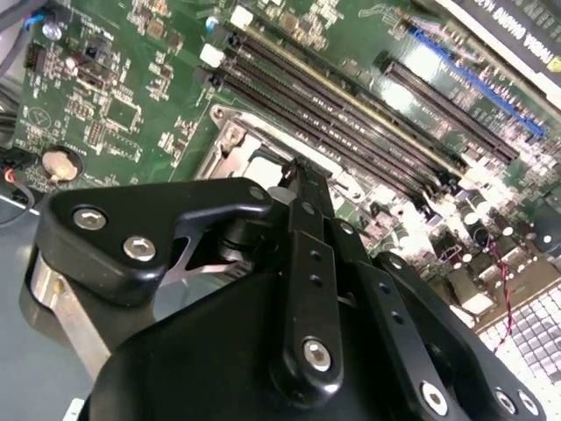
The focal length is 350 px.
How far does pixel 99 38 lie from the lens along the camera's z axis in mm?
170

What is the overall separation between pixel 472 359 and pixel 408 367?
29 mm

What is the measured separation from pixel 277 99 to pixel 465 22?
0.100 metres

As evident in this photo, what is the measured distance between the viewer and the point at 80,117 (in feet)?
0.637

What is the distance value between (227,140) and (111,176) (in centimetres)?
8.1

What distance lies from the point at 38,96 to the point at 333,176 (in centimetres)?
17.1

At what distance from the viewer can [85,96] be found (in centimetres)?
18.8

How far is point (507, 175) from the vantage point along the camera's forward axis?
0.666 feet

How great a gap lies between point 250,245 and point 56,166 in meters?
0.159

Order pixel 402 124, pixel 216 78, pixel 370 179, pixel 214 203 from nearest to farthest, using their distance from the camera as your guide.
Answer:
pixel 214 203 → pixel 216 78 → pixel 402 124 → pixel 370 179

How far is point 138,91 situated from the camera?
0.605 ft

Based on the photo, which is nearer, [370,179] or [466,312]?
[370,179]

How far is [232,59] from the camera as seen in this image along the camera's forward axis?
0.546ft

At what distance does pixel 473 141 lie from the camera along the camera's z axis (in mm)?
183

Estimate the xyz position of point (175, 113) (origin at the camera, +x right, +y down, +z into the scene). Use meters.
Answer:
(-0.057, -0.052, 0.190)

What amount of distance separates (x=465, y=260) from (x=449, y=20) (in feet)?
0.559

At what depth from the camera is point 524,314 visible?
208mm

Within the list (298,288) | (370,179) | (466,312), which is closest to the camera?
(298,288)

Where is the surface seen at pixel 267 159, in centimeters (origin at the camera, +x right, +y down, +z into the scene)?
(-0.7, -2.7, 19.5)

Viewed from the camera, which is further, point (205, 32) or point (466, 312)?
point (466, 312)

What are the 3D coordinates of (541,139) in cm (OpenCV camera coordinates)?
(14.4, -3.8, 18.9)

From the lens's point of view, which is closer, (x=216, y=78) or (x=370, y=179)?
(x=216, y=78)

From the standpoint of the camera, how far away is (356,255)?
11.1 cm
